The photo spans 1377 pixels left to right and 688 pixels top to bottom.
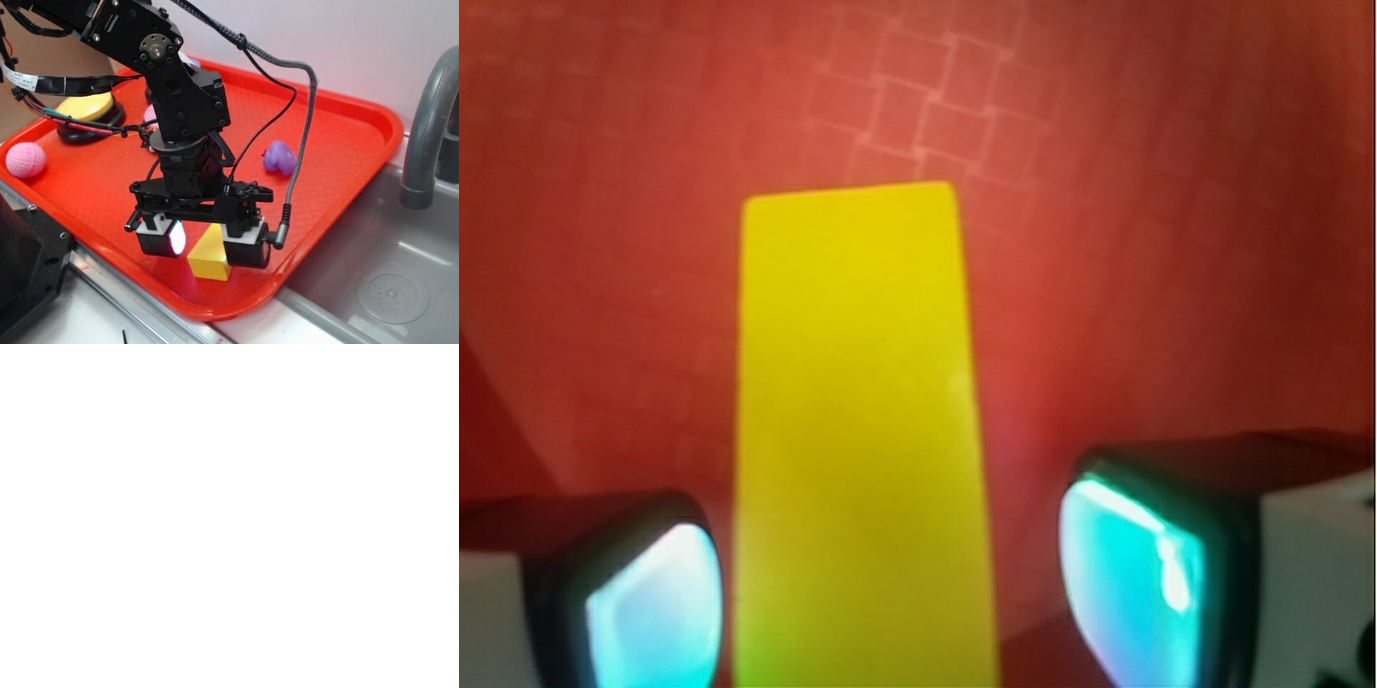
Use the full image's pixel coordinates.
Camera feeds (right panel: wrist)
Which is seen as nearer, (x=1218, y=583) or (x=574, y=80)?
(x=1218, y=583)

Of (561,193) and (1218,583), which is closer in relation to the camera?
(1218,583)

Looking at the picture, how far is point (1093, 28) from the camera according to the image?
2.83 inches

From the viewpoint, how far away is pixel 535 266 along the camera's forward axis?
0.260 ft

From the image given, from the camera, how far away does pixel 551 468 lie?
84mm

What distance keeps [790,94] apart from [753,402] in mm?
49

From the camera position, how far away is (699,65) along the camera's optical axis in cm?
7.4

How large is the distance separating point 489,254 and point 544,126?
2.5cm

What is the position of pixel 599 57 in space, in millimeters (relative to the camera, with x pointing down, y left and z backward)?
(-49, 49, -74)

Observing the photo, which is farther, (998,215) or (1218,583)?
(998,215)

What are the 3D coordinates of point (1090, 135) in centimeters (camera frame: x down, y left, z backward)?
(-3.5, -3.2, -7.5)

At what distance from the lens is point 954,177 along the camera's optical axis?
0.249ft

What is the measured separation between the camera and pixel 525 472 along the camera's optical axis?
84 millimetres

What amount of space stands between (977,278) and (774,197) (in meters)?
0.035

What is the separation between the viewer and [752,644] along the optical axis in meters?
0.063

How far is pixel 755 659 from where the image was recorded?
63 mm
